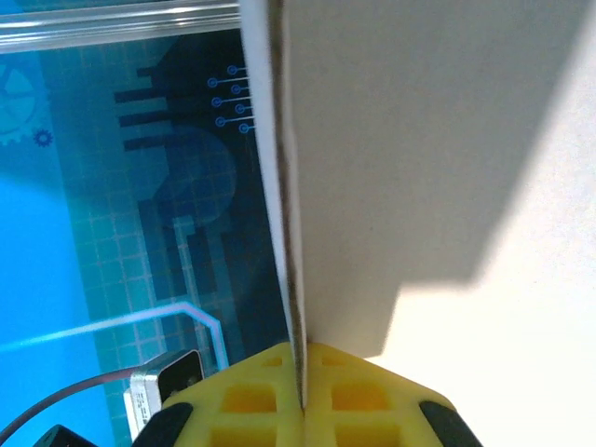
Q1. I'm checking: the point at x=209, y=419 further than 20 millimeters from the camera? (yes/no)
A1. yes

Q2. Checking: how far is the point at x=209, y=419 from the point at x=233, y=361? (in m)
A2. about 0.622 meters

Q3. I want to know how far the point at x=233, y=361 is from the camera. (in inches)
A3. about 25.1 inches

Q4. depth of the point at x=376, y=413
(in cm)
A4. about 6.0 centimeters

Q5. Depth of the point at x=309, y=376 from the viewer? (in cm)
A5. about 7.2 centimeters

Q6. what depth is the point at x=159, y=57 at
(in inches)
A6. about 25.2 inches

